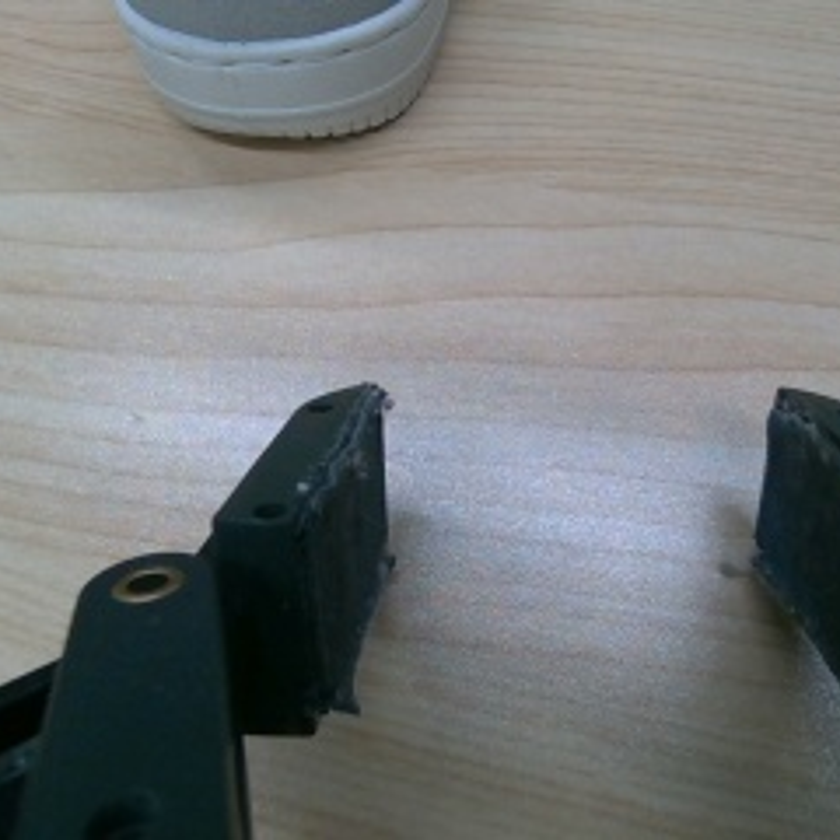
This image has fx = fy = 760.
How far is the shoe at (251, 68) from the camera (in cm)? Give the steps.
Physical size ≈ 5.1 cm
Edge pixels: (145, 68), (428, 68)
Size in pixels = 428 - 145 = 283 px
Depth = focal length × physical size / size in pixels = 760 × 5.1 / 283 = 13.7 cm
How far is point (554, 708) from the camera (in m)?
0.098
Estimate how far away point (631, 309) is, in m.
0.129
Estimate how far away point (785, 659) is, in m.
0.101
